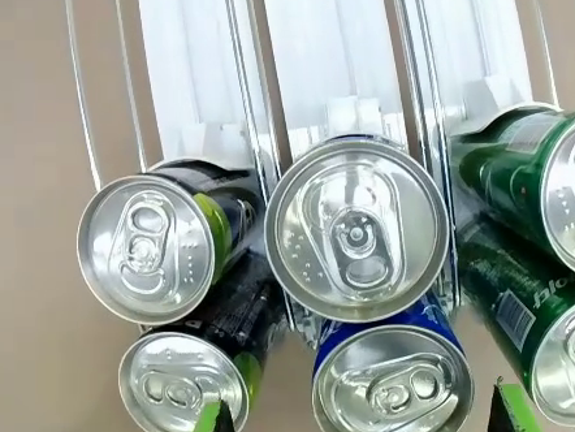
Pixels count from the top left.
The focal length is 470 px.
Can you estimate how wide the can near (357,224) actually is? 5.1 centimeters
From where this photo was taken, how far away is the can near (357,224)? 12.6 centimeters
